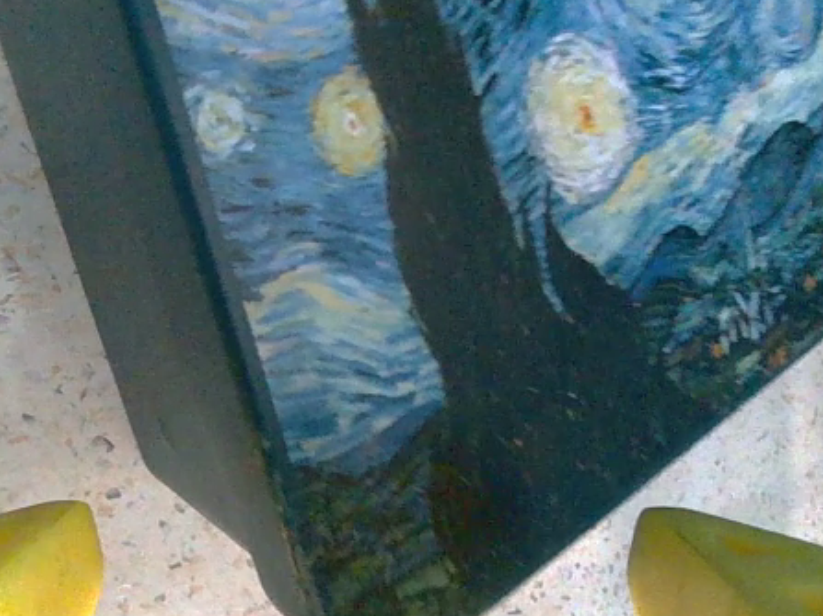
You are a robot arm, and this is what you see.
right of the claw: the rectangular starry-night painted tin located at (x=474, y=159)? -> Yes
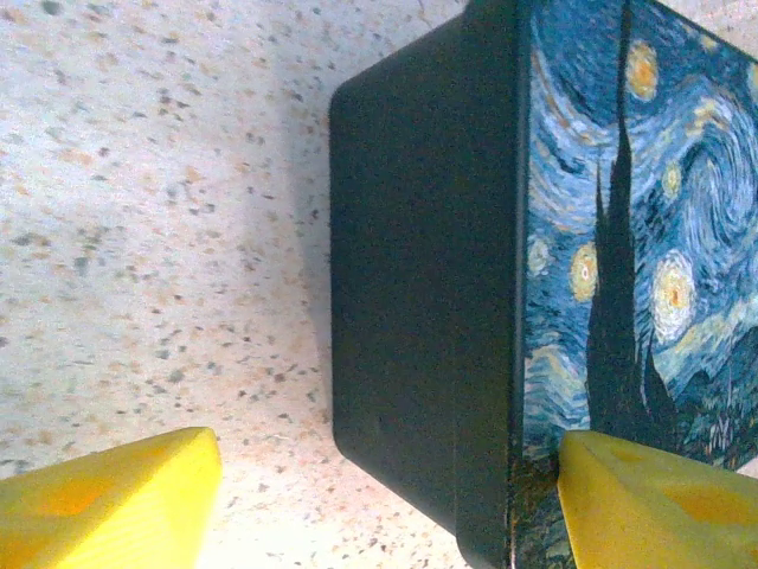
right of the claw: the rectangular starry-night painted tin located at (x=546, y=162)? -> Yes
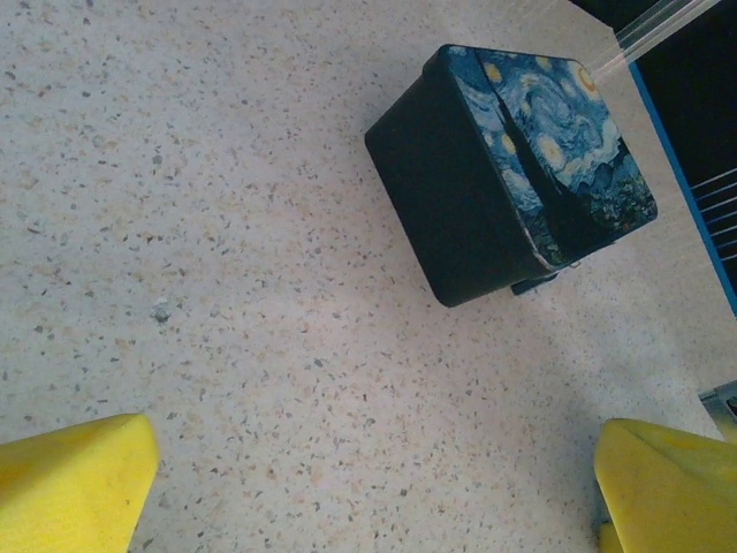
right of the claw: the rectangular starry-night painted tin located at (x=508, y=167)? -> Yes
